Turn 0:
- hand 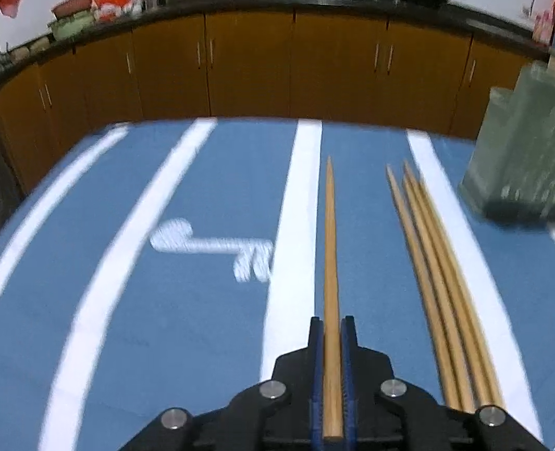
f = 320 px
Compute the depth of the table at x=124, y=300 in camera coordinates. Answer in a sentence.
Its depth is about 7.9 in.
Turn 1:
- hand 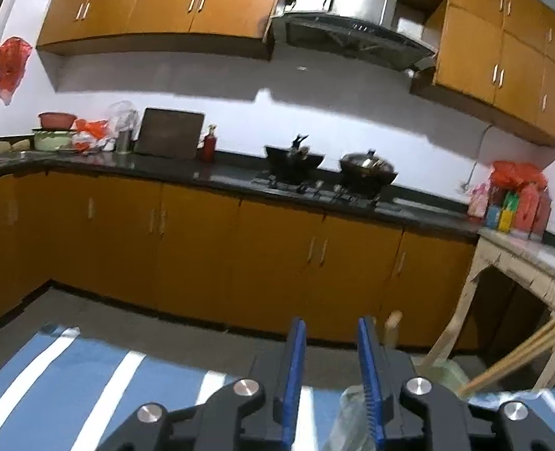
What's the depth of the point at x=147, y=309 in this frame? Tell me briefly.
Depth: 65.3 in.
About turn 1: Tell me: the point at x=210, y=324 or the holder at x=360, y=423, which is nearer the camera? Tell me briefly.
The holder at x=360, y=423, it seems.
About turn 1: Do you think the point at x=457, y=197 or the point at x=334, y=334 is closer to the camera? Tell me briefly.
The point at x=334, y=334, I think.
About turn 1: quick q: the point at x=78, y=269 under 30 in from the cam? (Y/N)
N
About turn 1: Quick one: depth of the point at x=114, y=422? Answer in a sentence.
It's about 12.3 in away.
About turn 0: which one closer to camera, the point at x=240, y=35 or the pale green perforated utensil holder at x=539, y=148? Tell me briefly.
The pale green perforated utensil holder at x=539, y=148.
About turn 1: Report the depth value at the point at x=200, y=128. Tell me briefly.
Depth: 75.1 in.
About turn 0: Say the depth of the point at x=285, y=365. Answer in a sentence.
It's 3.5 in away.
